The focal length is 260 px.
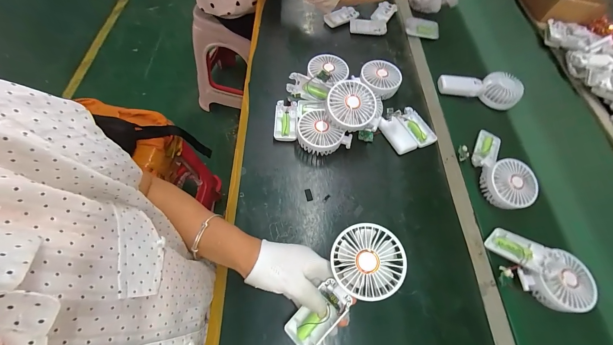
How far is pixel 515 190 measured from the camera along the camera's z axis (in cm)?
45.9

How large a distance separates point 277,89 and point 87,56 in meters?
1.45

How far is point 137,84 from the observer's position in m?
1.45

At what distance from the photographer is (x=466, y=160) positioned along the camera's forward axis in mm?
522

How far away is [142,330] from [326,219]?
0.29m

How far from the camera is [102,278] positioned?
0.21 metres

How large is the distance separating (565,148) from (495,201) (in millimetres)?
392

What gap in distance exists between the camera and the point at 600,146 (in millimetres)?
607

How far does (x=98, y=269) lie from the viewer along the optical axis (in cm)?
20.6

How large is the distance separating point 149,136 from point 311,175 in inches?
17.40

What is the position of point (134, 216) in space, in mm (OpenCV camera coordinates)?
(-173, 44, 260)

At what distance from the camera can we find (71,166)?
0.669ft

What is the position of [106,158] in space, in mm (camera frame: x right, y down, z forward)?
(-194, -14, 250)

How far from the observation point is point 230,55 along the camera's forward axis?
4.949ft

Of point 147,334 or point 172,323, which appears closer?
point 147,334

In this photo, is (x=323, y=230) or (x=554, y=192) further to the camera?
(x=554, y=192)

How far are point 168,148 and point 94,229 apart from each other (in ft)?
1.62

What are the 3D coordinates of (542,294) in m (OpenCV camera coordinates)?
(0.364, 0.188, 0.399)

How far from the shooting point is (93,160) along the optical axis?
0.24 m

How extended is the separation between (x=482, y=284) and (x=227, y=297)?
0.40m

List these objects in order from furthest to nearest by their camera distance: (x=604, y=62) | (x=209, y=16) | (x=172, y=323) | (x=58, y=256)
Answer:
(x=209, y=16)
(x=604, y=62)
(x=172, y=323)
(x=58, y=256)

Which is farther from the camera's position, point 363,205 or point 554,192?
point 554,192

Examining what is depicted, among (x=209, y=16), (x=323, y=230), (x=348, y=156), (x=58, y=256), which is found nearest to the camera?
(x=58, y=256)
